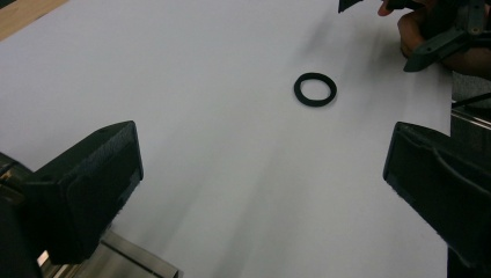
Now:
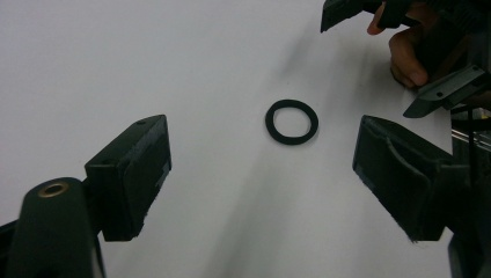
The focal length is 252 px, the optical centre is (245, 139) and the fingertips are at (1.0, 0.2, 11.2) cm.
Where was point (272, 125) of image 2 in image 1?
[299, 91]
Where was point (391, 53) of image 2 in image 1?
[400, 34]
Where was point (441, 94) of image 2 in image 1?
[430, 49]
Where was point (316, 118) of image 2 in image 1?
[335, 87]
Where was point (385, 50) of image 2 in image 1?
[395, 32]
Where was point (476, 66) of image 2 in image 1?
[459, 28]
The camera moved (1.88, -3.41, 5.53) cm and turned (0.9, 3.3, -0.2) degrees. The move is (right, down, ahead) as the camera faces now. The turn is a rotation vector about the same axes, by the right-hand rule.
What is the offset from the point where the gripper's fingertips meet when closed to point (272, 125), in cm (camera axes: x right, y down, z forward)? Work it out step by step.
Same point in image 1: (299, 91)
Lens distortion: small
With the camera's turn undone = (299, 91) rotated by (-0.9, -3.3, 0.2) degrees = (284, 96)
Parallax in y = 96 - 125 = -29 px
Pixels from centre = 96 - 139 = -43 px
Depth = (focal length * move down - pixels from centre * move ahead) / parallax = (252 * (-3.41) - (-43) * 5.53) / (-29) = (-859.32 - (-237.79)) / (-29) = -621.53 / (-29) = 21.4 cm
Right of the camera = (x - centre x) * depth / focal length = (272 - 245) * 21.4 / 252 = 2.3 cm
Down from the camera = (y - centre y) * depth / focal length = (125 - 139) * 21.4 / 252 = -1.2 cm
From the fingertips = (right, down, depth) - fingertips = (2.3, -1.2, 21.4) - (1.0, 0.2, 11.2) = (1.3, -1.4, 10.2) cm
Would closing now pinch that exact spot? no
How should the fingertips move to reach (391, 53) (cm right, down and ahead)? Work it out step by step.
Same point in image 1: (400, 34)
Lens distortion: small
With the camera's turn undone = (400, 34) rotated by (-0.9, -3.3, 0.2) degrees = (380, 42)
Parallax in x = 380 - 391 = -11 px
Pixels from centre = 380 - 245 = 135 px
Depth = (focal length * move right - pixels from centre * move ahead) / parallax = (252 * 1.88 - 135 * 5.53) / (-11) = (473.76 - 746.55) / (-11) = -272.79 / (-11) = 24.8 cm
Right of the camera = (x - centre x) * depth / focal length = (391 - 245) * 24.8 / 252 = 14.4 cm
Down from the camera = (y - centre y) * depth / focal length = (53 - 139) * 24.8 / 252 = -8.5 cm
From the fingertips = (right, down, depth) - fingertips = (14.4, -8.5, 24.8) - (1.0, 0.2, 11.2) = (13.4, -8.7, 13.6) cm
Would closing now pinch that exact spot? no
